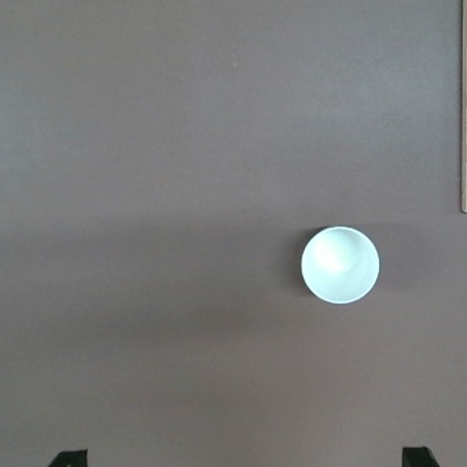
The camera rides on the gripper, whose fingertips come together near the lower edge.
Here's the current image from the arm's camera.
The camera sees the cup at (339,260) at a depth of 0.583 m.
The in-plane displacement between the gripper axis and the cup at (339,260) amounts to 0.080 m to the right and 0.014 m up.
